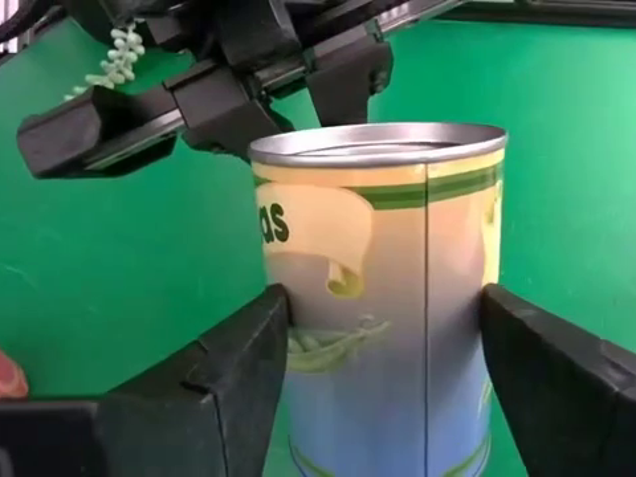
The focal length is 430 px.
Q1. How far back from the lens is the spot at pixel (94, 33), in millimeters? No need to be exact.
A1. 378

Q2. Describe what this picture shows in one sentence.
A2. A food can with pea pods on its label is between black gripper fingers, with black mechanical parts above it and a green surface behind.

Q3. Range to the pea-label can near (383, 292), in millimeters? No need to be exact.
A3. 87

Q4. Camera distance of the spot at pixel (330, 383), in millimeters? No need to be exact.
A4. 97

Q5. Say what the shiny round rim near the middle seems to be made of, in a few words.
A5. Silver-coloured metal

